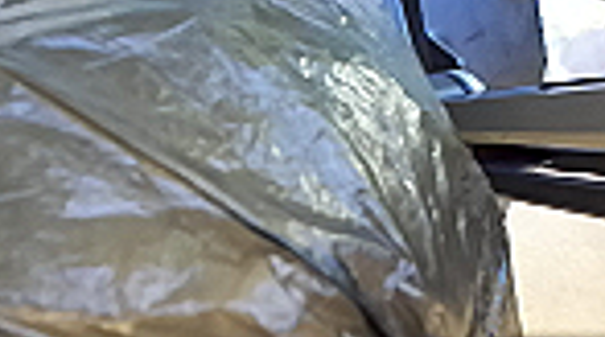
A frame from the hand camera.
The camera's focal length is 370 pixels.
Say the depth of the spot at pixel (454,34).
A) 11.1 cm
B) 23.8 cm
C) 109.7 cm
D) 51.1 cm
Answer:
D) 51.1 cm
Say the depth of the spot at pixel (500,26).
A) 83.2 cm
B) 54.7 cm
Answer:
B) 54.7 cm
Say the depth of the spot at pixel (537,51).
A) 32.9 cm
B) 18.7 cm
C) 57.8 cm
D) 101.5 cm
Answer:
C) 57.8 cm
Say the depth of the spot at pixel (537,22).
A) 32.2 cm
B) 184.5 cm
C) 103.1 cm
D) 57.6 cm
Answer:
D) 57.6 cm
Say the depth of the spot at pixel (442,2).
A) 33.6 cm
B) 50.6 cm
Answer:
B) 50.6 cm
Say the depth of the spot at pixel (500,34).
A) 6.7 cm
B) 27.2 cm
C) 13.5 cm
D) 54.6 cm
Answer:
D) 54.6 cm
